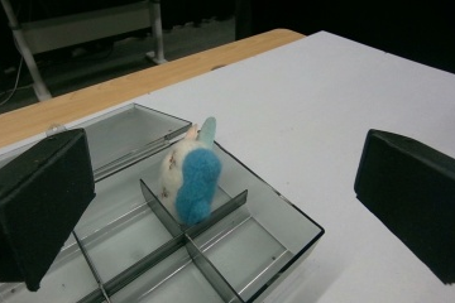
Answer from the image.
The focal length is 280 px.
How much is the width of the small felt toy? No need to be exact. Answer: 45 millimeters or so.
